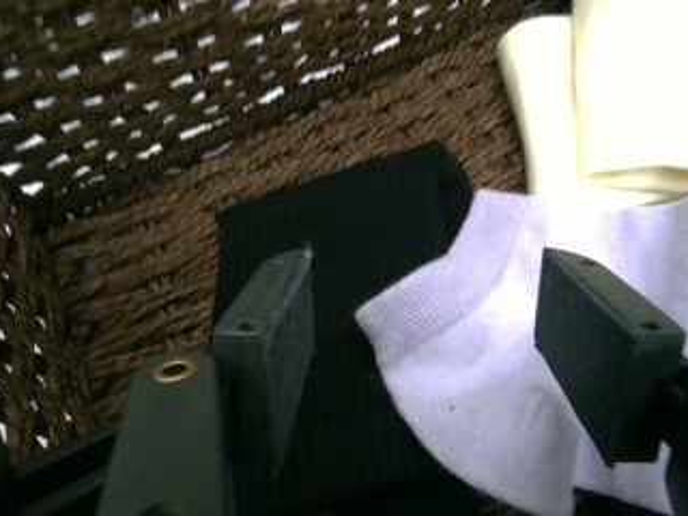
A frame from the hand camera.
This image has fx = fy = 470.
Question: For this image, determine the depth of the white sock at (482, 366). (Unit: centimetres) Tell me briefly. Not visible? Then just say can't see it.
Answer: About 12.0 centimetres from the camera.

Question: cream sock visible? Yes or no?
Answer: Yes

Question: Where in the image can you see a black sock? Not visible? Then just say can't see it.
Answer: (353, 248)

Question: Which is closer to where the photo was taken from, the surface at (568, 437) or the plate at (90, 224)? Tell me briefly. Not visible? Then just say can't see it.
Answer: can't see it

